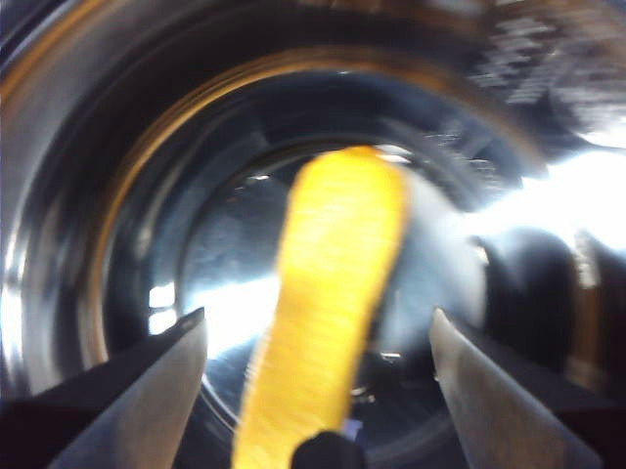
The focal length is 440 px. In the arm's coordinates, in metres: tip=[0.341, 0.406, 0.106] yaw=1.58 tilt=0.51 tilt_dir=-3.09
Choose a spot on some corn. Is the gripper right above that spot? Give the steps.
Corn: pixel (328, 304)
Where the gripper would land: (320, 318)
Gap right in the picture ≈ 0.002 m
Gap up in the picture ≈ 0.004 m
Picture right, in the arm's axes = (cos(yaw), sin(yaw)) = (cos(1.58), sin(1.58)) = (-0.009, 1.000)
Picture up, in the arm's axes = (-sin(yaw), cos(yaw)) = (-1.000, -0.009)
Move = gap right · picture right + gap up · picture up = 0.002 · (-0.009, 1.000) + 0.004 · (-1.000, -0.009) = (-0.004, 0.002) m
Target = tip + move = (0.341, 0.406) + (-0.004, 0.002) = (0.337, 0.408) m
Length of the move = √((-0.004)² + 0.002²) = 0.004 m
Lined up (within 0.02 m)? 0.004 < 0.02, so yes
